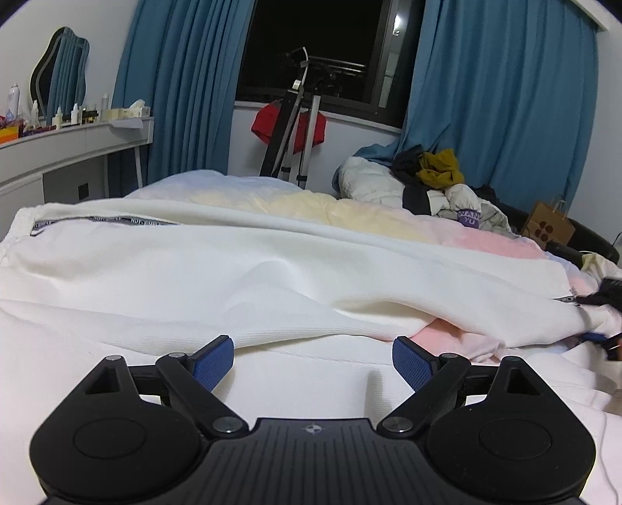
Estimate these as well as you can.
estimated 3D distance, the spot at x=439, y=91 to the spot at x=487, y=109: 0.34 m
the spot at x=371, y=193 distance from viewpoint: 1.19 m
the spot at x=369, y=136 camera depth: 1.62 m
distance camera to the spot at x=289, y=192: 0.59 m
distance camera to the spot at x=487, y=109: 1.37 m
the spot at x=526, y=110 distance from lens: 1.31 m
the spot at x=545, y=212 depth (from camera): 1.32 m
